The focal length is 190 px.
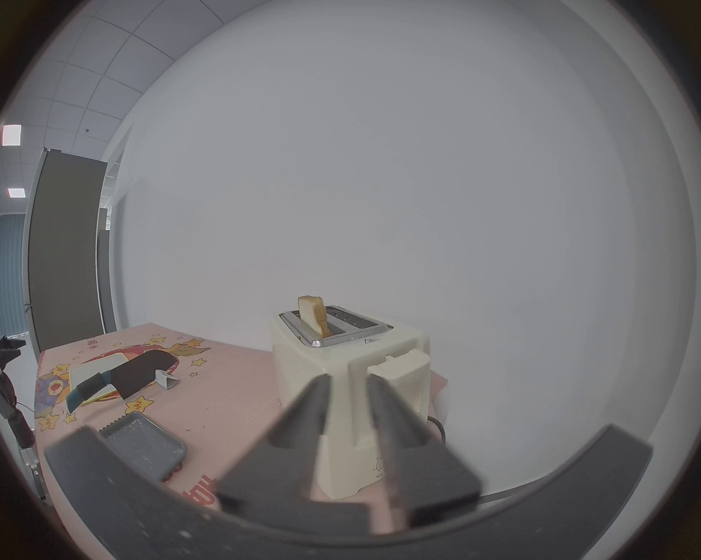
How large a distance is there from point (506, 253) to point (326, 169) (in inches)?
17.93

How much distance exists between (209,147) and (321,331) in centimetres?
77.1

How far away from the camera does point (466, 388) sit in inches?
14.42

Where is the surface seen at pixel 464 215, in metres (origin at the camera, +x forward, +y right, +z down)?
(0.354, 0.246, -0.137)

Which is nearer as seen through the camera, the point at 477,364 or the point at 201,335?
the point at 477,364

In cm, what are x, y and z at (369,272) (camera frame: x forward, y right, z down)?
(40.9, 4.4, -1.6)

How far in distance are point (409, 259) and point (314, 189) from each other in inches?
10.81

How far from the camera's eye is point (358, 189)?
403 mm

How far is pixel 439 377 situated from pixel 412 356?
0.34 m

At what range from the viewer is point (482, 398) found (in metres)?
0.35

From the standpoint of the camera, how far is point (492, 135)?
32.1 cm

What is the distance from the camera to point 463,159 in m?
0.34

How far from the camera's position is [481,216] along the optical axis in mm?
345

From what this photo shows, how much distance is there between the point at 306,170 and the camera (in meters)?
0.43

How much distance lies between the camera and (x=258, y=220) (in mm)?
463

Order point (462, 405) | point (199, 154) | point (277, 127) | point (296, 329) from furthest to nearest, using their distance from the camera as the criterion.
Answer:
point (199, 154), point (277, 127), point (462, 405), point (296, 329)

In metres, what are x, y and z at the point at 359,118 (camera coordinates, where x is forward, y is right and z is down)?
(0.385, 0.024, -0.406)

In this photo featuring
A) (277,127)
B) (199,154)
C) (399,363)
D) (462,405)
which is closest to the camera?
(399,363)

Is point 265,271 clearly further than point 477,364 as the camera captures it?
Yes

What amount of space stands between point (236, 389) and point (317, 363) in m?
0.31

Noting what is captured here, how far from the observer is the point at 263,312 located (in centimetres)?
47.6

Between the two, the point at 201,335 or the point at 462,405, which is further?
the point at 201,335

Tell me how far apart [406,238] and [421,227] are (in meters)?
0.04
